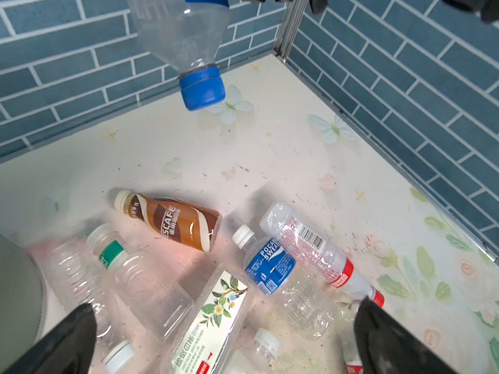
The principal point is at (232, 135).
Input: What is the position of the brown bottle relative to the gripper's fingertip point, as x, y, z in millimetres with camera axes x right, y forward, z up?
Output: (-54, 283, -32)
